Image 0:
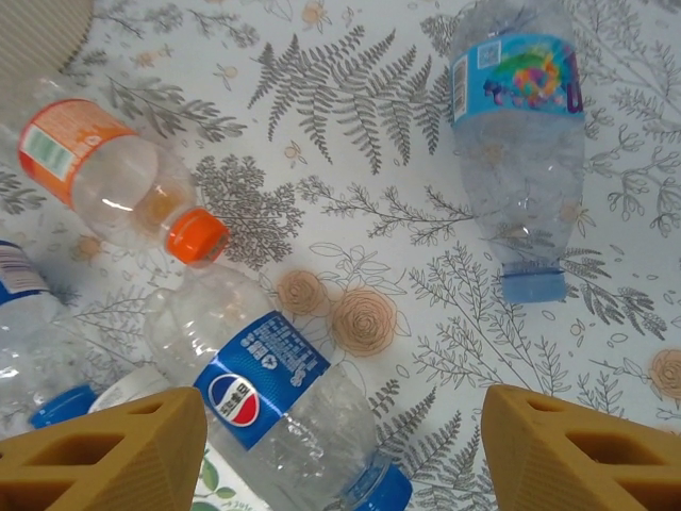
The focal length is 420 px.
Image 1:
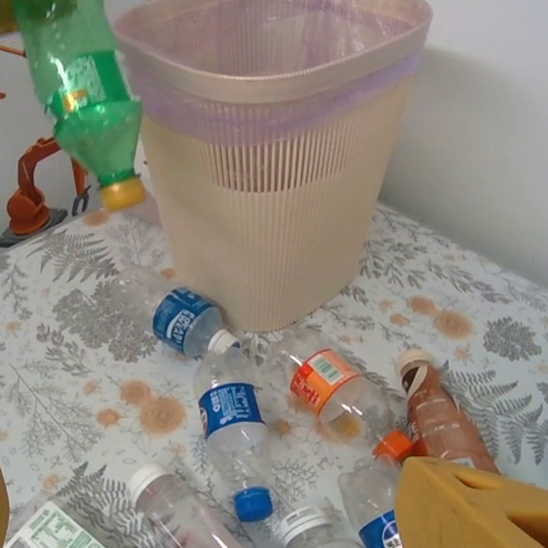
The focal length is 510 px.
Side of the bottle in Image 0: right.
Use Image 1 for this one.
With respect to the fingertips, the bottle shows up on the left side of the frame.
